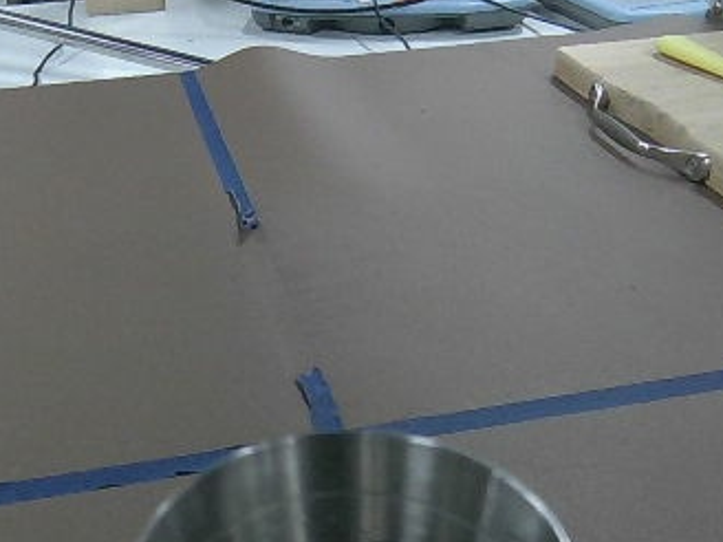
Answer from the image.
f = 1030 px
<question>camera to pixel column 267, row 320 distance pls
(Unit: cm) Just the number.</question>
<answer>38.7</answer>
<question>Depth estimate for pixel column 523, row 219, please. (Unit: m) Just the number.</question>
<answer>0.463</answer>
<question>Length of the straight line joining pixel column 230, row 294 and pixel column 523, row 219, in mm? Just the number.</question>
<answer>140</answer>
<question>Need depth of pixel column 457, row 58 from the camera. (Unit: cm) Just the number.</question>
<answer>67.6</answer>
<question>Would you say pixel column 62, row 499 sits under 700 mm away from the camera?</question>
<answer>yes</answer>
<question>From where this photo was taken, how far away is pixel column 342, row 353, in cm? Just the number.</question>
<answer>36.4</answer>
